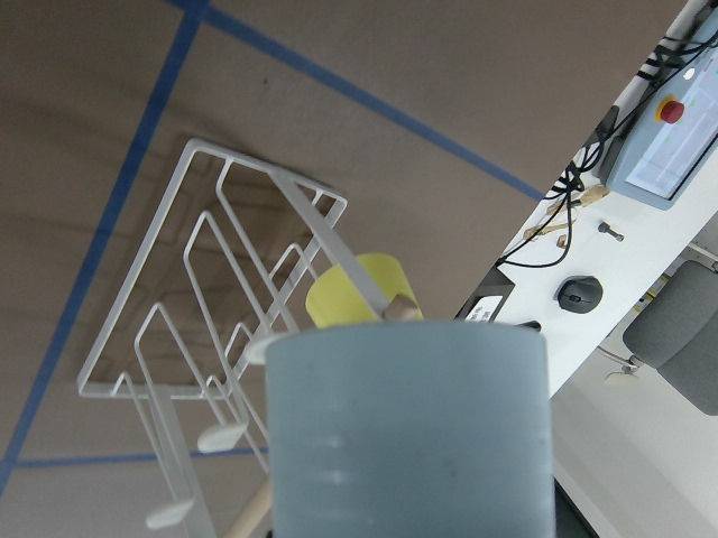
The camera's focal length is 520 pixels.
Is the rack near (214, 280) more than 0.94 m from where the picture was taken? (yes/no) no
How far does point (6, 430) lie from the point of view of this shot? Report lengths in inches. 16.0 in
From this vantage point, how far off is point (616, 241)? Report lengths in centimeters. 91.3 cm
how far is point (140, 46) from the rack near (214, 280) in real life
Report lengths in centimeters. 18.2 cm
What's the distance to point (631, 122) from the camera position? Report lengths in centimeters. 70.2 cm
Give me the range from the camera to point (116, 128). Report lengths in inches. 12.3 in
